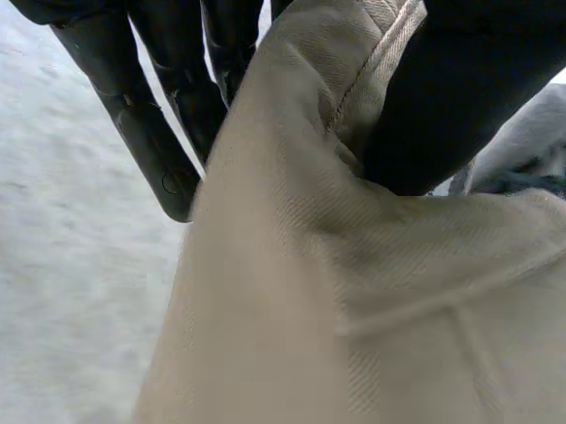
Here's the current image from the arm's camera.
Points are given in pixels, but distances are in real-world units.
A straight line from the spot at pixel (129, 248) to the spot at pixel (114, 224) would be 4.2 cm long.
Along the camera's viewing axis, the spot at pixel (69, 181) is 54.1 cm out.
The range from the camera to the spot at pixel (66, 162) is 54.6 cm.
Measured point to point, the spot at pixel (66, 162) and the spot at pixel (1, 193) are 9.1 cm apart.
Of the spot at pixel (114, 224) and the spot at pixel (5, 288), the one with the larger depth is the spot at pixel (114, 224).
Looking through the camera, the spot at pixel (1, 193) is about 48.7 cm away.
